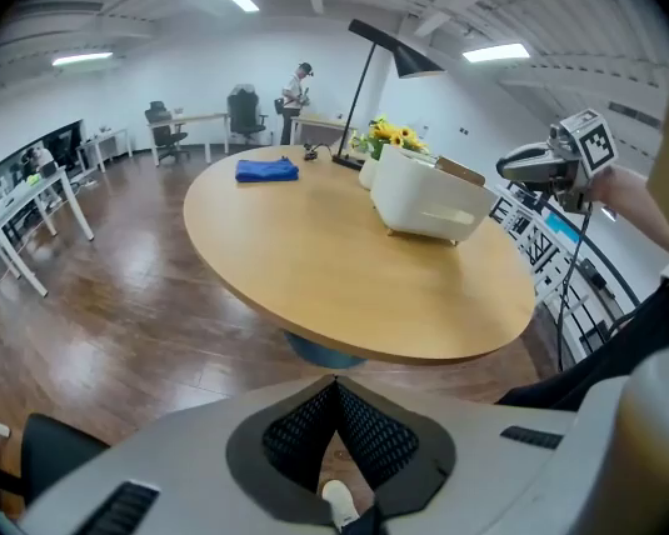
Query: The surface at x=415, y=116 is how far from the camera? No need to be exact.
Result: 105in
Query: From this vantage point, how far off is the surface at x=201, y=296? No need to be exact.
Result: 37in
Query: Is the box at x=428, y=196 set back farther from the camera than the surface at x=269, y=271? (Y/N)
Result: Y
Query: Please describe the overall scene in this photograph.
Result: A round wooden table holds a folded blue cloth, a black lamp, yellow flowers and a white container-like object, while a hand on the right holds a device bearing a black-and-white square marker. Behind the table is a white-walled room with a brown wood-look floor, desks, office chairs and a person standing near the far wall. A gripper with dark, textured fingers occupies the foreground.
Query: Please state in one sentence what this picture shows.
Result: The picture shows a wide-angle view of a round wooden table in an office-like room, with a gripper's dark jaws in the foreground.
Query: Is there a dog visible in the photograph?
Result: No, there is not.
